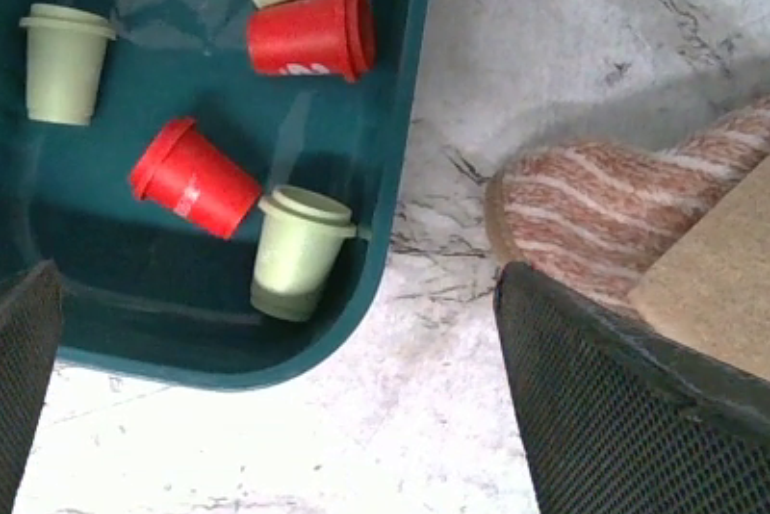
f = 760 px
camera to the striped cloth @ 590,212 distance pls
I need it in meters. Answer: The striped cloth @ 590,212 lies at roughly 0.263 m from the camera.
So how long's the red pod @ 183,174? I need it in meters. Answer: The span of the red pod @ 183,174 along its longest direction is 0.043 m.
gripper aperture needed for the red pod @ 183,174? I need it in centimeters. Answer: A grasp on the red pod @ 183,174 requires a jaw opening of about 2.7 cm.
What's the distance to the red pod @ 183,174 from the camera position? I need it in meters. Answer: Along the camera's viewing axis, the red pod @ 183,174 is 0.272 m out.
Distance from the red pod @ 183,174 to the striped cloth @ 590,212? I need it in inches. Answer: The real-world distance between the striped cloth @ 590,212 and the red pod @ 183,174 is approximately 5.6 in.
